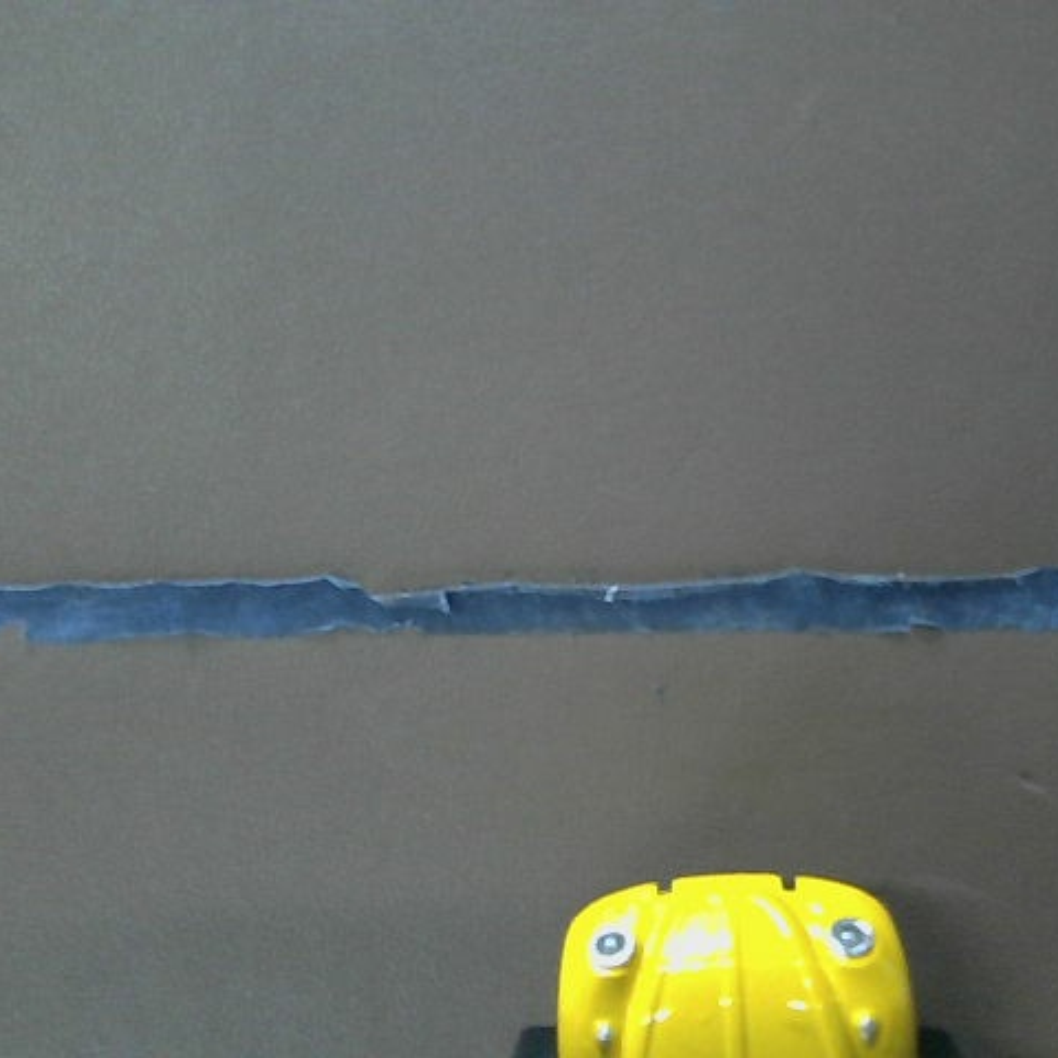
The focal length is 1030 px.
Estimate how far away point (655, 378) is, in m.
0.161
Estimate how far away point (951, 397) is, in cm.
15.9
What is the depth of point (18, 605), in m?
0.165
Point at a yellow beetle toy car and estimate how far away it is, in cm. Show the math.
Location: (710, 964)
Edges: (560, 965), (907, 965)
Size in pixels = 907 - 560 = 347 px
Physical size ≈ 4.4 cm
Distance = focal length × physical size / size in pixels = 1030 × 4.4 / 347 = 13.1 cm
